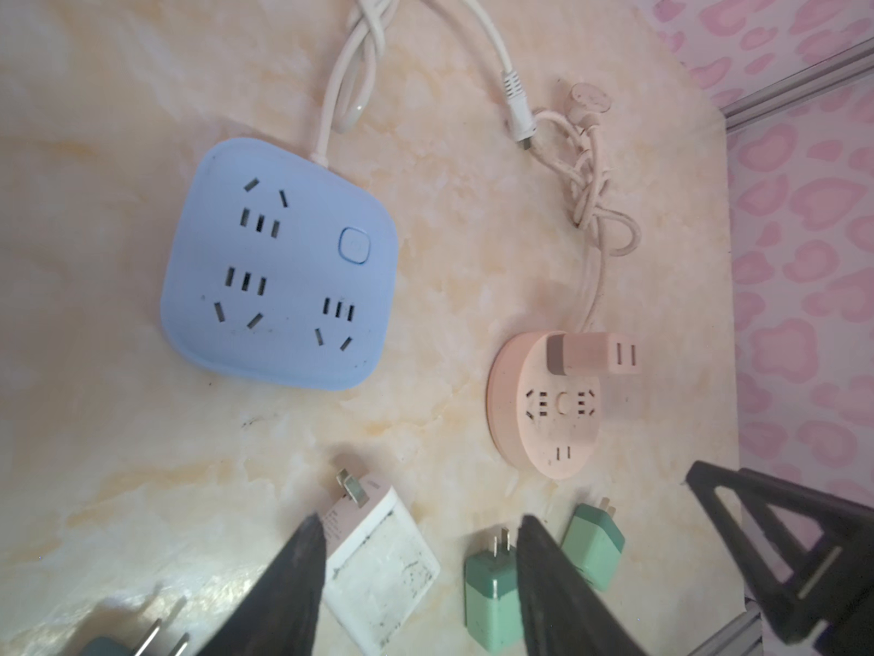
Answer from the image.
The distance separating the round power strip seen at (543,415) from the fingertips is 18.0 cm.
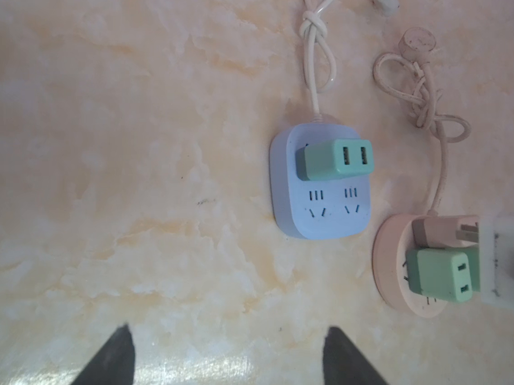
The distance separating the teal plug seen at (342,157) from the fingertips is 16.4 cm.
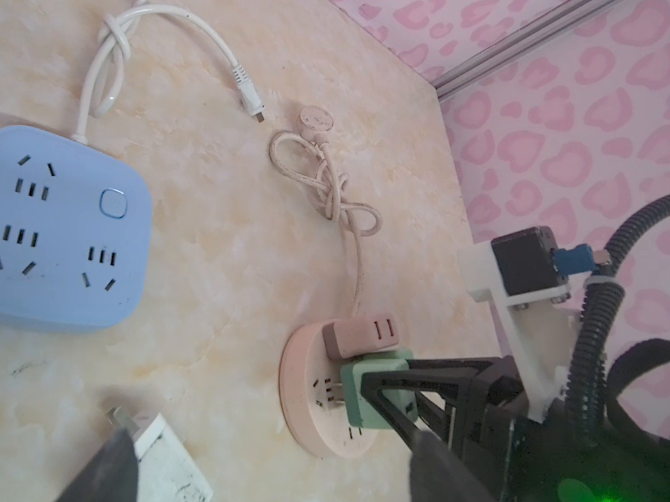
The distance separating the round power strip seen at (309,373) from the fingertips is 23.5 cm.
